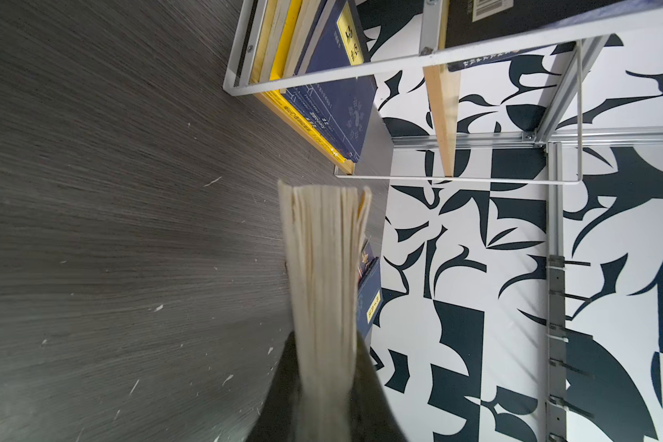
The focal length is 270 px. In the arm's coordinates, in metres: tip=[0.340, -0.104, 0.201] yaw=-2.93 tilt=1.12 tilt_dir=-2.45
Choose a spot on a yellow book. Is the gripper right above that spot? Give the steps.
Yellow book: pixel (287, 46)
Where the gripper would land: (75, 269)
Gap right in the picture ~ 0.159 m
Gap up in the picture ~ 0.190 m
Picture right, in the arm's axes = (cos(yaw), sin(yaw)) = (cos(-2.93), sin(-2.93)) = (-0.978, -0.210)
Picture up, in the arm's axes = (-sin(yaw), cos(yaw)) = (0.210, -0.978)
Move = gap right * picture right + gap up * picture up = 0.159 * (-0.978, -0.210) + 0.190 * (0.210, -0.978) = (-0.116, -0.219) m
Goal = tip + move = (0.340, -0.104) + (-0.116, -0.219) = (0.224, -0.323) m
Distance to move = sqrt((-0.116)**2 + (-0.219)**2) = 0.248 m
Lined up (within 0.02 m)? 0.248 >= 0.02, so no
